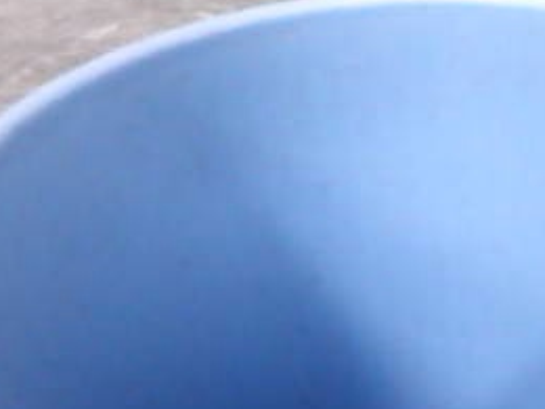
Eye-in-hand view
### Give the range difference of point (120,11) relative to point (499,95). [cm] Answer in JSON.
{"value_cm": 32.4}

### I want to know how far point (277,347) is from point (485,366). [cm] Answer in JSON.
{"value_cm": 2.7}

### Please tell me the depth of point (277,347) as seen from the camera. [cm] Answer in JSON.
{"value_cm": 12.2}

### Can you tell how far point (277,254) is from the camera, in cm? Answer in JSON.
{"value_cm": 11.7}

